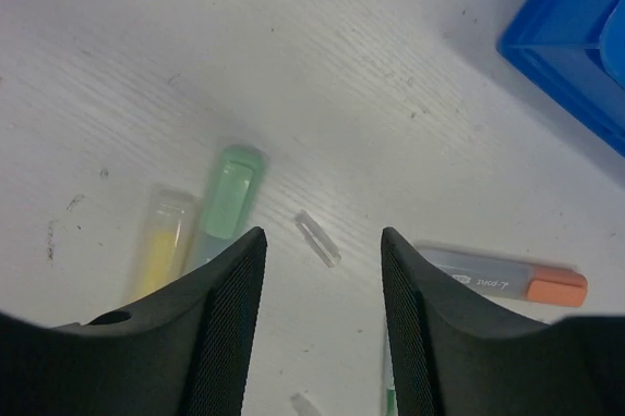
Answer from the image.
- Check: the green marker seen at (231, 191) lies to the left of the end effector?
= yes
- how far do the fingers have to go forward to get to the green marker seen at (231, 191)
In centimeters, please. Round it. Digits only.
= 6
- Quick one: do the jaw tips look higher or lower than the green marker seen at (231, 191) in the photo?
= lower
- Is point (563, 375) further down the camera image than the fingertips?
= yes
